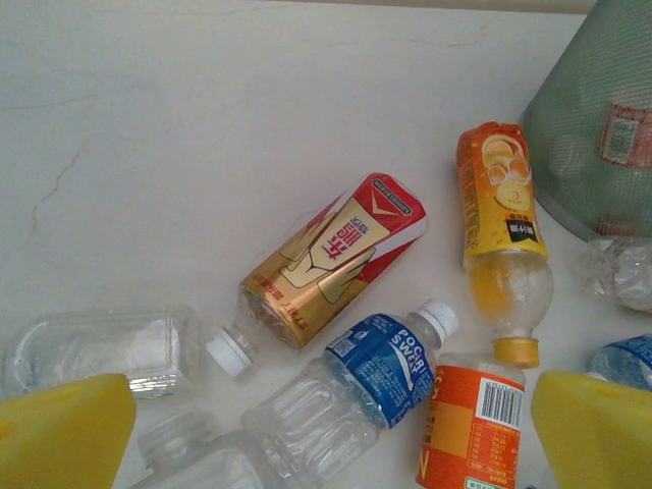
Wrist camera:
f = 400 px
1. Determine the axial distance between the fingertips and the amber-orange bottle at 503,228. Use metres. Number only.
0.210
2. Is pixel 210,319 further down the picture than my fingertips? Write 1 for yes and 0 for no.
0
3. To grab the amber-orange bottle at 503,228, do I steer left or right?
right
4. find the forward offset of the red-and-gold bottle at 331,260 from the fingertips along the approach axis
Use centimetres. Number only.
17.1
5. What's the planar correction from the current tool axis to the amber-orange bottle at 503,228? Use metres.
right: 0.132, down: 0.049
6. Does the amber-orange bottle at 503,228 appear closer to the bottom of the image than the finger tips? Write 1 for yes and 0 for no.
0
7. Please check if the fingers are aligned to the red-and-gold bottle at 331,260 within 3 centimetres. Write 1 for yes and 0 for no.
0
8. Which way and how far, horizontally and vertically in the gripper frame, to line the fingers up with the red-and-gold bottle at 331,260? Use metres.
right: 0.001, down: 0.056
